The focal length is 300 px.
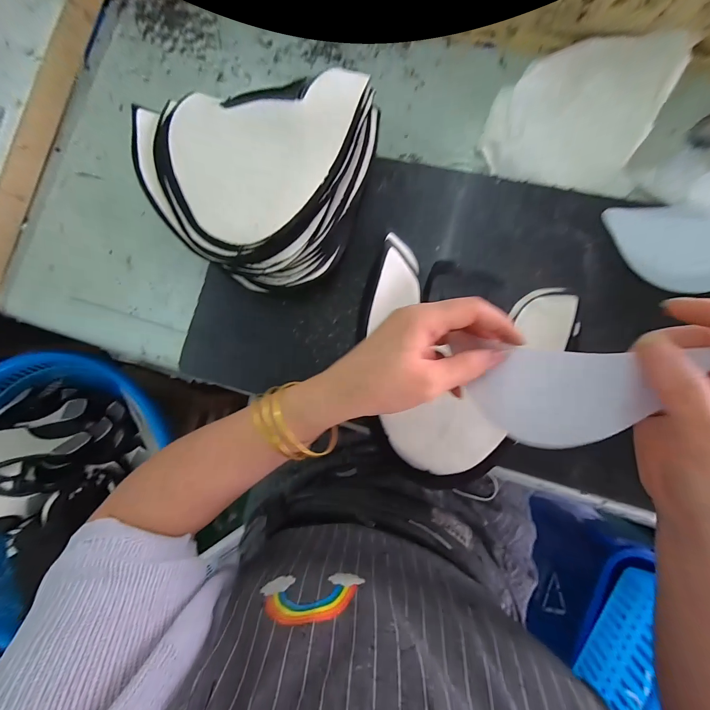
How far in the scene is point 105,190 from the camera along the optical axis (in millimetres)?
423

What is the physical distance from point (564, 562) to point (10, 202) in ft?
4.592

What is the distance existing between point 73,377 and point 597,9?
106.7 centimetres

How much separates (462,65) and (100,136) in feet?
1.672

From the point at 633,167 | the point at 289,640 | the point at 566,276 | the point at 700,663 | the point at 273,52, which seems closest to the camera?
the point at 289,640

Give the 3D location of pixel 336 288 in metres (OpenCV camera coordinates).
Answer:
(-0.020, -0.073, 0.330)

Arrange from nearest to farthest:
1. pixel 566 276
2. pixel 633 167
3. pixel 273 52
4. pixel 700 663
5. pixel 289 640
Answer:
pixel 289 640 < pixel 700 663 < pixel 566 276 < pixel 633 167 < pixel 273 52

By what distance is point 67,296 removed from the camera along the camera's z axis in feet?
1.295

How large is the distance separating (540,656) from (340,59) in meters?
0.639

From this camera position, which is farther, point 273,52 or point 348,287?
point 273,52

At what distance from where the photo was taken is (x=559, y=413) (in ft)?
0.665

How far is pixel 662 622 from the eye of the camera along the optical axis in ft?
0.706

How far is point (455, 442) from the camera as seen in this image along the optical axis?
0.941 feet

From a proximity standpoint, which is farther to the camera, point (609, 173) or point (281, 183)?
point (609, 173)

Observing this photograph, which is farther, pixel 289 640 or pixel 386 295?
pixel 386 295

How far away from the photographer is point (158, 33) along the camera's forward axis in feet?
1.431

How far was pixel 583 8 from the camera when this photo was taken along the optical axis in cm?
33.6

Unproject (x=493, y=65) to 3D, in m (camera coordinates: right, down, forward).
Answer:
(0.173, -0.362, 0.373)

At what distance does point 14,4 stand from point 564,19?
73.3 cm

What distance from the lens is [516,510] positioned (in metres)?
0.384

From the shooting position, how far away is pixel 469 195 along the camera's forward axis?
1.062 feet

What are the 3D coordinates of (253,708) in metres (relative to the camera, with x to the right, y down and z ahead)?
(-0.046, 0.162, 0.136)

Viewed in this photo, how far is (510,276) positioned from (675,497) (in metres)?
0.216
